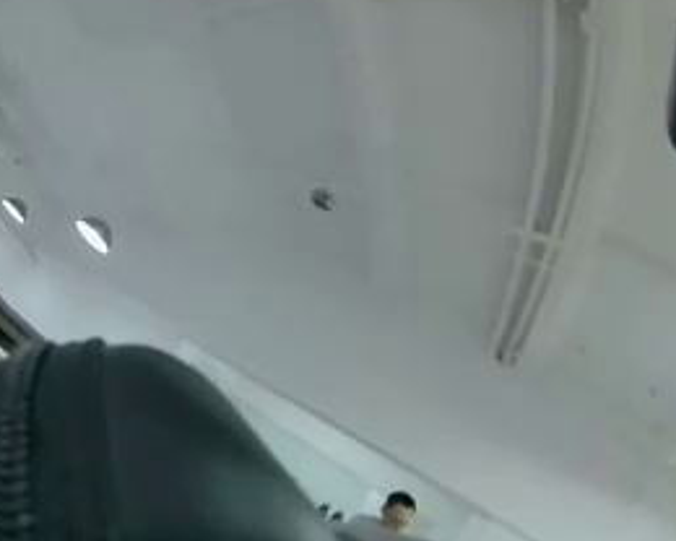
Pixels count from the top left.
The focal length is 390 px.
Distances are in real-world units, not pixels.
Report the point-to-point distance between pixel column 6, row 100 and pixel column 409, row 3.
5.63 metres
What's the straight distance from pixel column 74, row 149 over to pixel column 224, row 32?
3.23 metres
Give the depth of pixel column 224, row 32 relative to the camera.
3.00 metres
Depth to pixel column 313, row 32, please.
2.78 metres
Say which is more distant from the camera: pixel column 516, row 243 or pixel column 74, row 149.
Pixel column 74, row 149
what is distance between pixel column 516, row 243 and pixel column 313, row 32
2.12 metres
